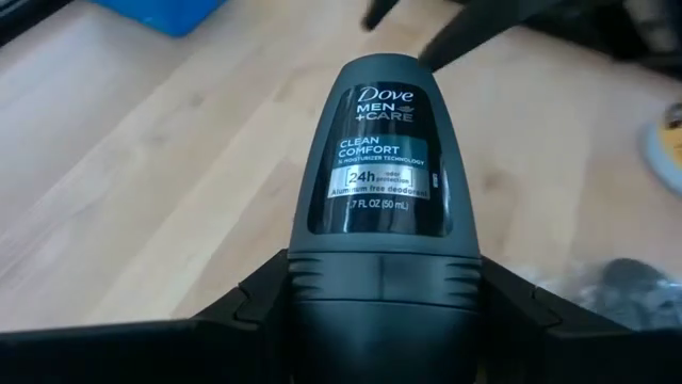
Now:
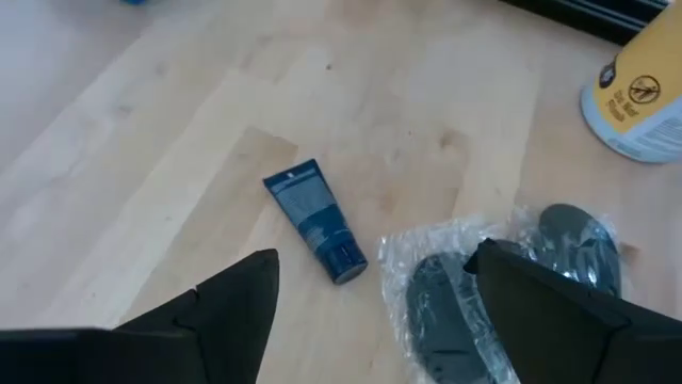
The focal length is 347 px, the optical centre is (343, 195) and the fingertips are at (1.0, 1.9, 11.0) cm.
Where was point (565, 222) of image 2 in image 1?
[632, 281]
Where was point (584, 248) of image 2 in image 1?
[661, 310]
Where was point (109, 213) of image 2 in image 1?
[135, 245]
